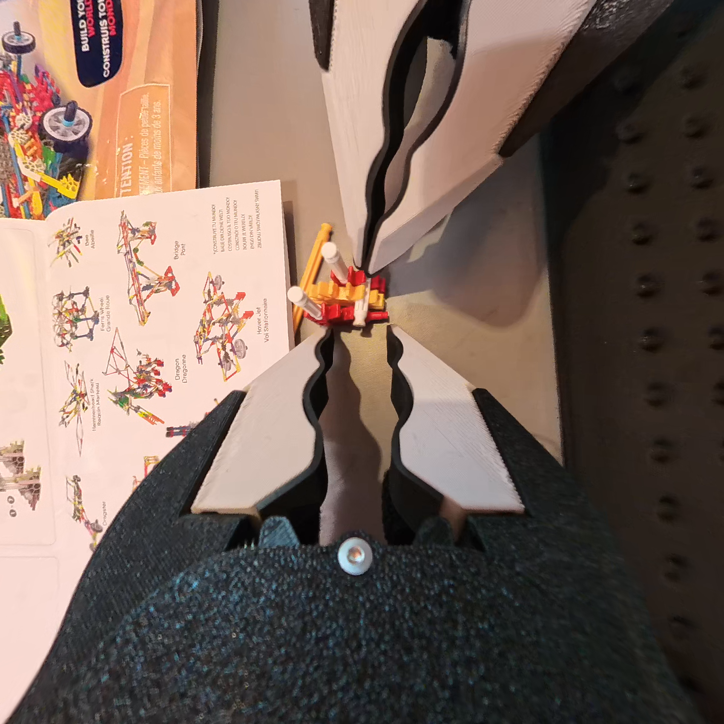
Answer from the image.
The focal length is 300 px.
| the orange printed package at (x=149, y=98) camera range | 159 millimeters |
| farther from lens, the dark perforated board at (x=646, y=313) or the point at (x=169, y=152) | the point at (x=169, y=152) |
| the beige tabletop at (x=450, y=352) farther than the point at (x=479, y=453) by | 76 millimeters |
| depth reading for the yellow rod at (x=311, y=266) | 156 millimeters |
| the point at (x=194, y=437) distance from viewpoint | 78 millimeters |
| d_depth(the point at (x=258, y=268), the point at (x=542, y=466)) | 78 millimeters |
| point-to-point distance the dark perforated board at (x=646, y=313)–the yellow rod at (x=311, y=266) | 147 millimeters |
